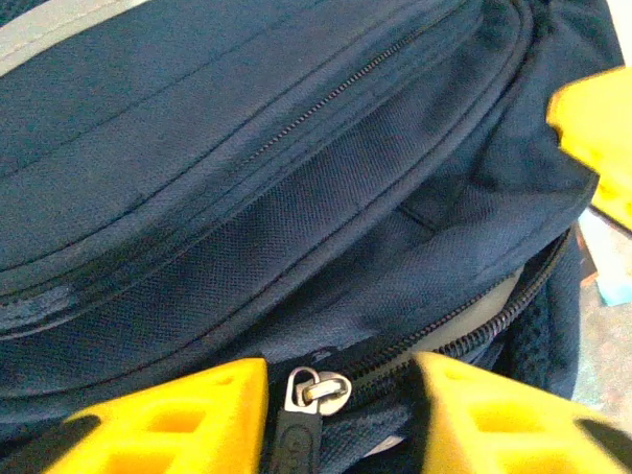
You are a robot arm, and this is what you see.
(1) How far apart sideways are the gripper tips and the zip slider, and in what direction?
Solution: left: 0.2 cm
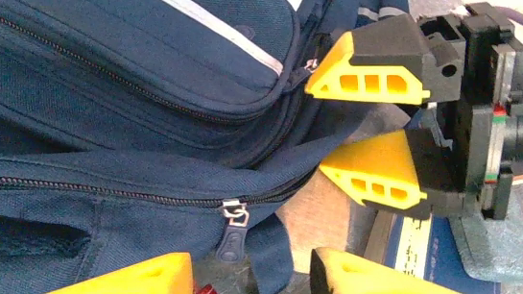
(2) How far apart sideways are the gripper tips and the backpack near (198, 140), and in what direction?
a) left: 2.7 cm
b) right: 2.7 cm
Solution: a) left: 2.7 cm
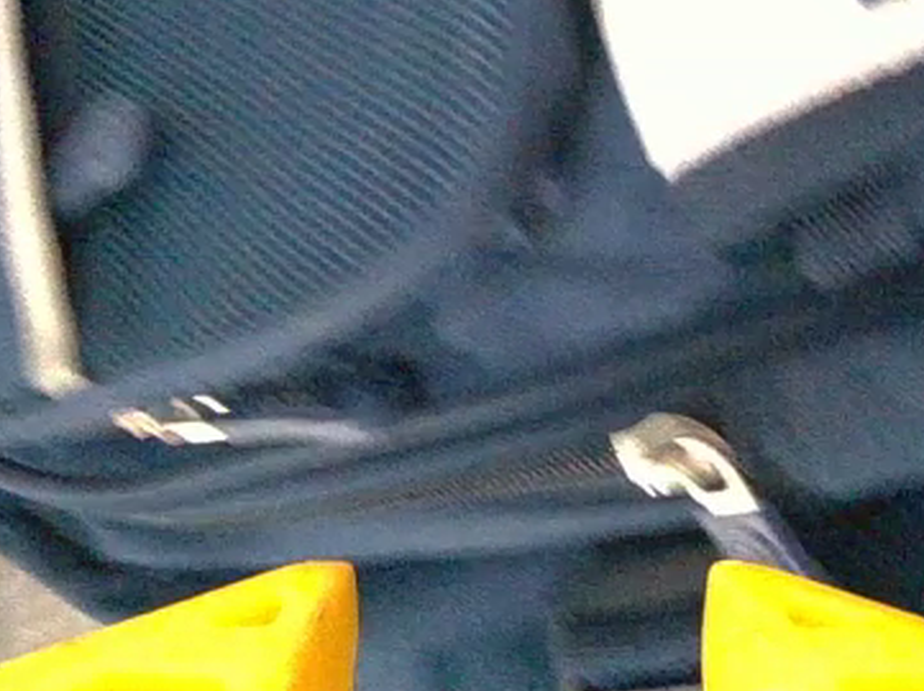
(3) How far apart sideways are the gripper tips and the backpack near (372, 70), and in what direction?
a) right: 2.3 cm
b) left: 2.3 cm
Solution: b) left: 2.3 cm
